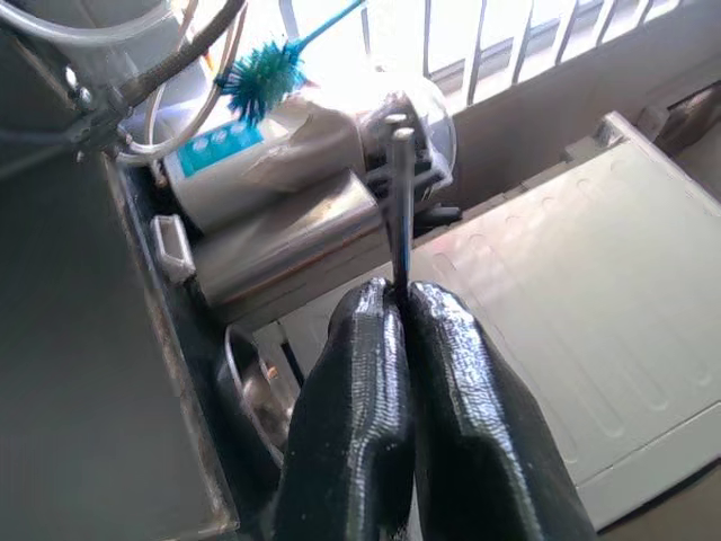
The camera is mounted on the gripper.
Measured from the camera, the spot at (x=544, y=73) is 34.6 inches away.
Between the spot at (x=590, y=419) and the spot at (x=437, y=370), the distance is 31.9 inches.
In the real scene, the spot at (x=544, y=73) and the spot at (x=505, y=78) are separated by 3.7 inches, point to point.
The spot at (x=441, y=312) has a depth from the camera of 3.1 inches.
